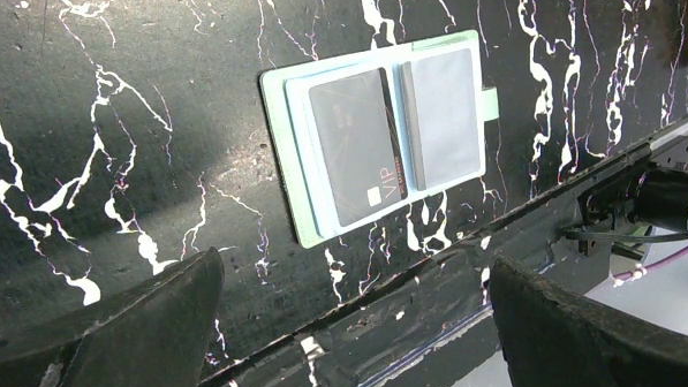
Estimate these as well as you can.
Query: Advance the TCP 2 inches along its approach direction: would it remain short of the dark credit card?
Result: Yes.
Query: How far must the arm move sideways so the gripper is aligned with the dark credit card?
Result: Left by 0.1 inches.
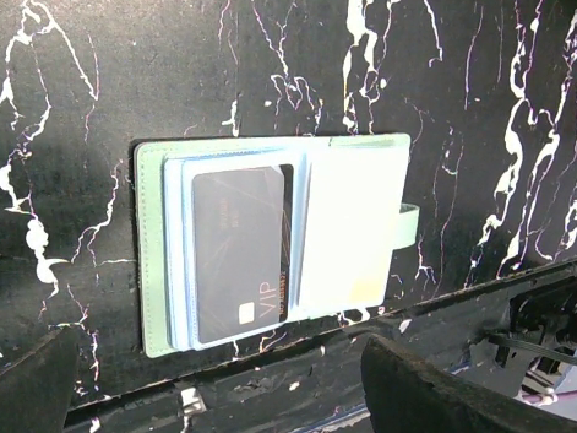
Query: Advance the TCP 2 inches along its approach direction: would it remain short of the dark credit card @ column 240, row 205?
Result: Yes.
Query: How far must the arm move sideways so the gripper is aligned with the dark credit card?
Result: Right by 0.4 inches.
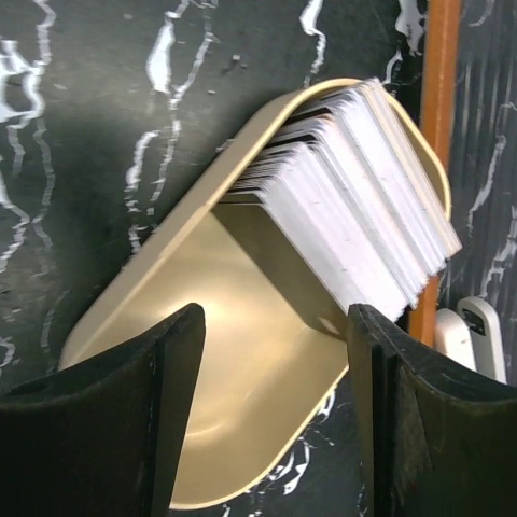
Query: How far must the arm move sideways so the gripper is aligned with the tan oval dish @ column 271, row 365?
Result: Left by 0.2 inches.
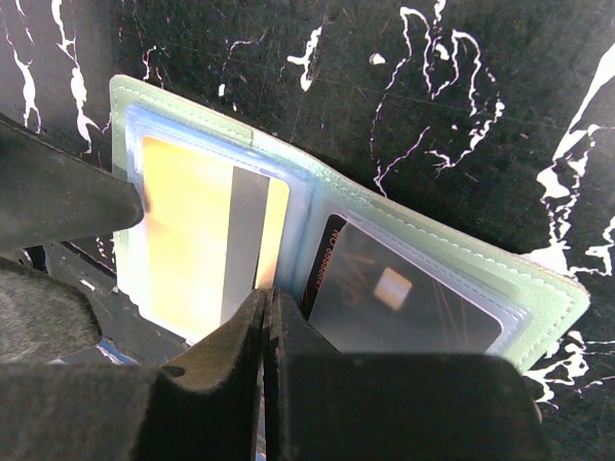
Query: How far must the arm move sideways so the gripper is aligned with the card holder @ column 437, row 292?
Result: Right by 2.0 inches.
